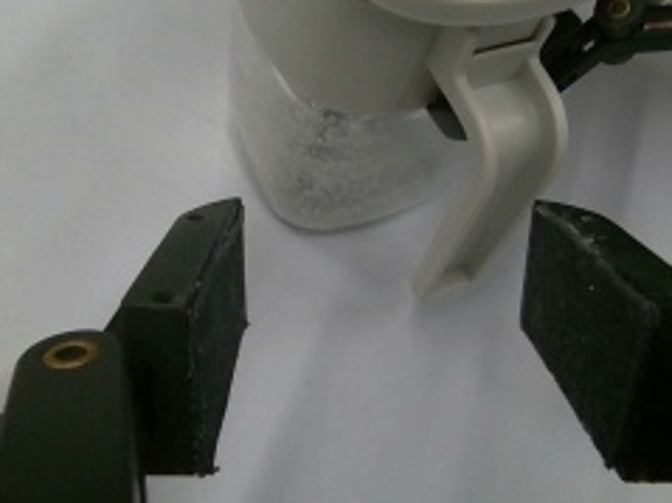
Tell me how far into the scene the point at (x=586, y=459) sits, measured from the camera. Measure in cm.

Approx. 19.6 centimetres

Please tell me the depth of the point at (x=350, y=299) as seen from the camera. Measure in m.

Approx. 0.203 metres

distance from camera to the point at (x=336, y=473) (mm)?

Approx. 180 millimetres

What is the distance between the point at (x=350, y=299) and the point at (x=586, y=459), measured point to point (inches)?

Approx. 3.6 inches

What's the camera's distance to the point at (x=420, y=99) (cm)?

Approx. 14.9 centimetres

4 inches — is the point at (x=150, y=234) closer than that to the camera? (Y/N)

N

